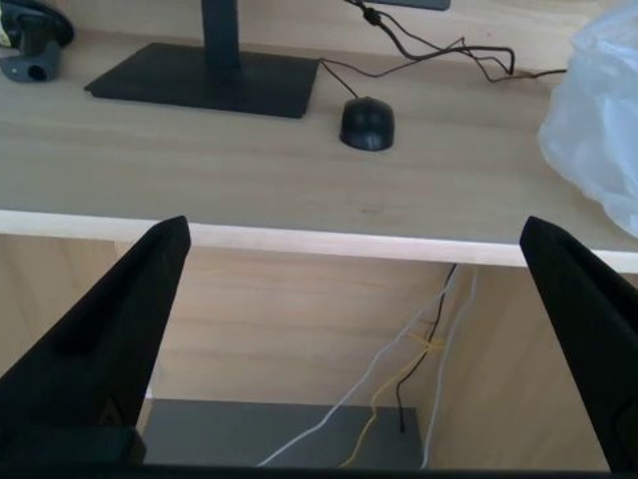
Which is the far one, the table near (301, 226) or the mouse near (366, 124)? mouse
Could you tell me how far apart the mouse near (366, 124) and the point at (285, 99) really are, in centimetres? 11.6
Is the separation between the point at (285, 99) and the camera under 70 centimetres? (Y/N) Y
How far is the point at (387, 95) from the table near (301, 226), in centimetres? 31.7
